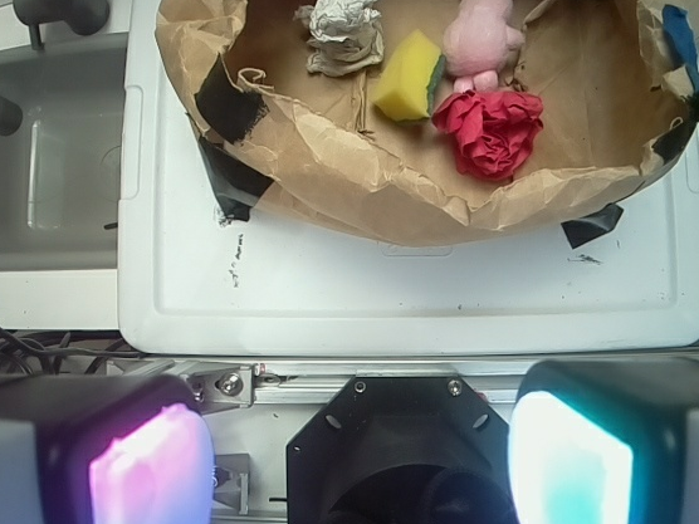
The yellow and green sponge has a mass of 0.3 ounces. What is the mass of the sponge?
0.3 ounces
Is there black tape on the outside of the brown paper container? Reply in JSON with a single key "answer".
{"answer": "yes"}
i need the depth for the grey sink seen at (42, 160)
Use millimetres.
319
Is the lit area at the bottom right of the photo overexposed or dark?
Overexposed
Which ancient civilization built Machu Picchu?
The Inca
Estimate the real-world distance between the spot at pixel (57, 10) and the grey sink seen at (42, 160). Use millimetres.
116
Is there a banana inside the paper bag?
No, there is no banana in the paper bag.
